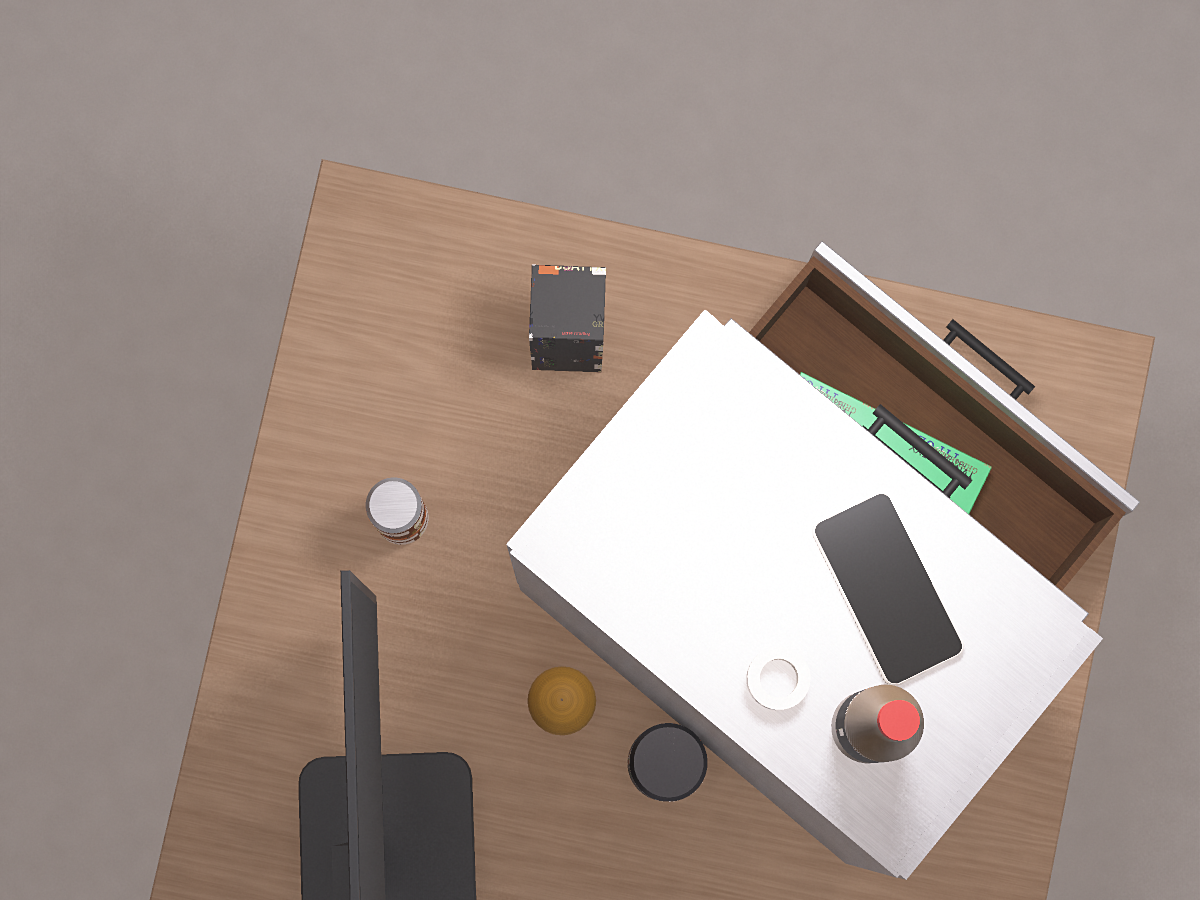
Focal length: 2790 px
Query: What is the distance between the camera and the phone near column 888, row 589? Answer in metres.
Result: approximately 2.31 meters
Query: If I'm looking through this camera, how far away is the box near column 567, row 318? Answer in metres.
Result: approximately 2.59 meters
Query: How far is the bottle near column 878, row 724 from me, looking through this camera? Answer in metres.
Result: approximately 2.09 meters
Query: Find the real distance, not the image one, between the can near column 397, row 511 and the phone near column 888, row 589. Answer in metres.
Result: approximately 0.54 meters
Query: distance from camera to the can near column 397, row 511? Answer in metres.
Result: approximately 2.63 meters
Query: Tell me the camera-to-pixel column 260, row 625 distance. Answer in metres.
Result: approximately 2.75 meters
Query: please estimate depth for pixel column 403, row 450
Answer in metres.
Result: approximately 2.78 meters
